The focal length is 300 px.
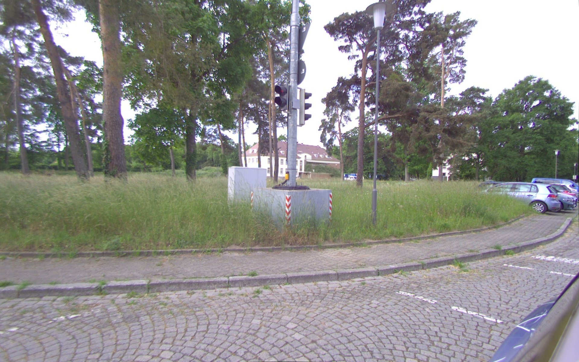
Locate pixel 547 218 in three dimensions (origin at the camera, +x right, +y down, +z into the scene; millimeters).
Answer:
(9776, 1486, 11170)

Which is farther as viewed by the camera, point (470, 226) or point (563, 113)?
point (563, 113)

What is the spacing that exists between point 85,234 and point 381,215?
255 inches

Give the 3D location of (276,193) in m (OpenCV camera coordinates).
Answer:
(-0.19, 0.34, 6.56)

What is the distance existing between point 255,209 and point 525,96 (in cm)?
8965

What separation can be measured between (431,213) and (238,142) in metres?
40.3

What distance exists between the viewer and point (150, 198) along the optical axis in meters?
7.19

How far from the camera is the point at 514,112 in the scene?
79098mm

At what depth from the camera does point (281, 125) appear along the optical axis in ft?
196

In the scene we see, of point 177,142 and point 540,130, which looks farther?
point 540,130

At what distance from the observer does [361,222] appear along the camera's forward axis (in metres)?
7.21

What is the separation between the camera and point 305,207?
6139mm

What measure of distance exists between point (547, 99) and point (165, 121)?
287 feet

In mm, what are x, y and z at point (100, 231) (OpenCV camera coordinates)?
(-3500, 990, 5673)

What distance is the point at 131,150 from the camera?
707 inches

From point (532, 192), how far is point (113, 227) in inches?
689

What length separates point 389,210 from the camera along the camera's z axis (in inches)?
341

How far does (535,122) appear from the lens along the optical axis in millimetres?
73534

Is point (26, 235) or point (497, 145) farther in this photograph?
point (497, 145)

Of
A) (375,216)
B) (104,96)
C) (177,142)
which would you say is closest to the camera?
(375,216)

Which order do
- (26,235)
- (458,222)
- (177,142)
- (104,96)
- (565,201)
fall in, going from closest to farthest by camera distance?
(26,235) < (458,222) < (104,96) < (565,201) < (177,142)

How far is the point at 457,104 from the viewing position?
2272 inches

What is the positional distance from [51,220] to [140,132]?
1194 centimetres
